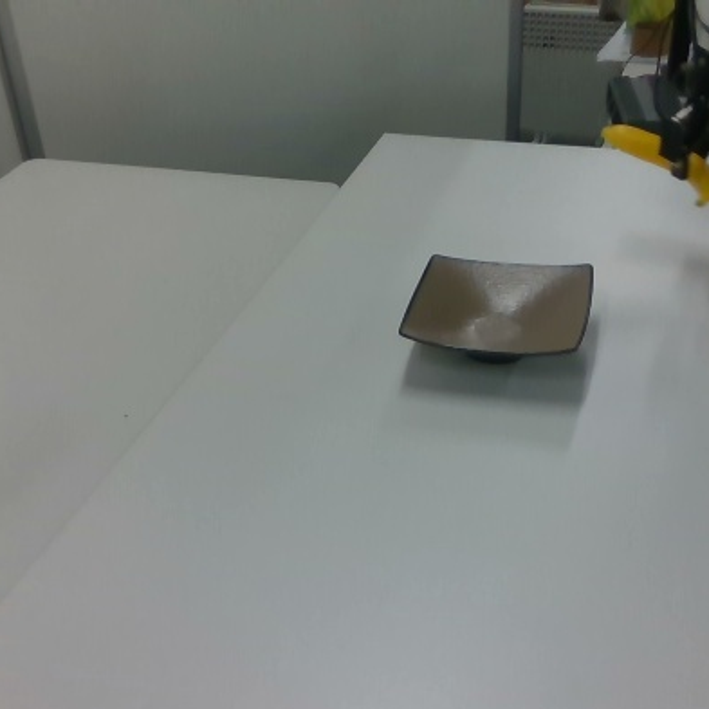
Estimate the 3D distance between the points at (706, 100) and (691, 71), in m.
0.039
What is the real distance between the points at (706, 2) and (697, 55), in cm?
17.0
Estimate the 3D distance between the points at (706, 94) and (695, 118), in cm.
3.3
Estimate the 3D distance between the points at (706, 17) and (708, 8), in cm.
1.0
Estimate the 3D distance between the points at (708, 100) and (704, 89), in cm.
2.1
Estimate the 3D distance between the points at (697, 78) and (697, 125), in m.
0.061
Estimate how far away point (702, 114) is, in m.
1.370
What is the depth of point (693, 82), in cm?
135.0
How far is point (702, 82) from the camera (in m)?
1.339
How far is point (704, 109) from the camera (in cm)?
136.6
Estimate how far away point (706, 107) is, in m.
1.366
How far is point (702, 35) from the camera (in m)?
1.309
